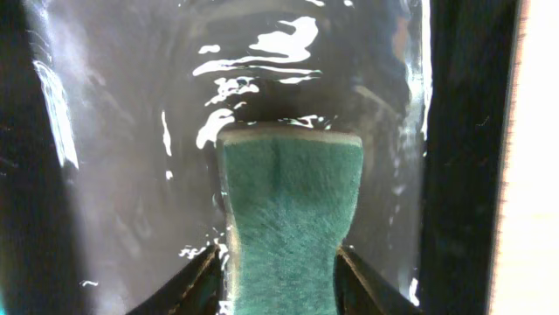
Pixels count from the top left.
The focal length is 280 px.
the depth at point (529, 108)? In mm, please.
Its depth is about 135 mm.
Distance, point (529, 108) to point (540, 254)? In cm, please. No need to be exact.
It comes to 8 cm.
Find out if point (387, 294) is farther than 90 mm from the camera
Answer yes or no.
no
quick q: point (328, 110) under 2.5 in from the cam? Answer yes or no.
no
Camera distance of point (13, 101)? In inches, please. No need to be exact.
Point (13, 101) sits about 4 in away.
